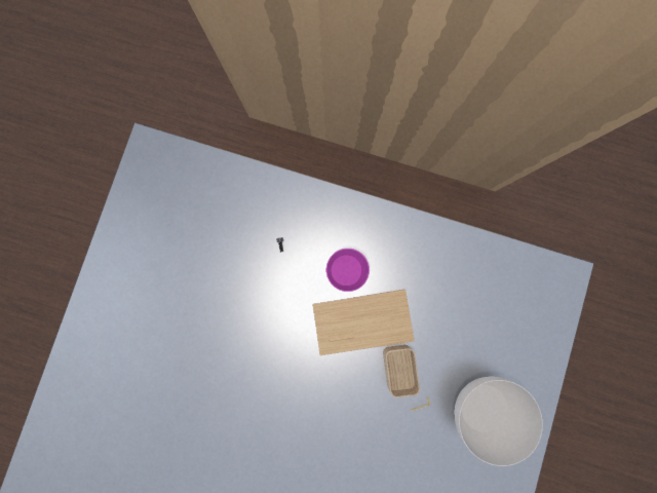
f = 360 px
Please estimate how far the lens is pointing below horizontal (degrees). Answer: 85 deg
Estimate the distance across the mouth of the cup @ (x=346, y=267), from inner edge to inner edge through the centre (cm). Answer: 8.2 centimeters
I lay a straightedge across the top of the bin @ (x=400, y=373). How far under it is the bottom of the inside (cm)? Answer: 3.7 centimeters
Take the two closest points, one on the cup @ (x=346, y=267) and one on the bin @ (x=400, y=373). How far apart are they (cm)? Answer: 13.9 centimeters
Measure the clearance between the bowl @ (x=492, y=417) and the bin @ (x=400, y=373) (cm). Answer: 7.2 centimeters
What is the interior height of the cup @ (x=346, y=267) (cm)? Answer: 6.3 centimeters
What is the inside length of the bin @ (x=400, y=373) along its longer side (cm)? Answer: 8.7 centimeters
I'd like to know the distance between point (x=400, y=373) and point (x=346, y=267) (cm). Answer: 24.7 centimeters
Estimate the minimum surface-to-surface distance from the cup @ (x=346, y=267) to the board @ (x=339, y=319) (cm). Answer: 1.9 centimeters
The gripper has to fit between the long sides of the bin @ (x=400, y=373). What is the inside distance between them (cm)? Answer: 5.4 centimeters
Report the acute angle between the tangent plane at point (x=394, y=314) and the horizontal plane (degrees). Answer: 0 deg
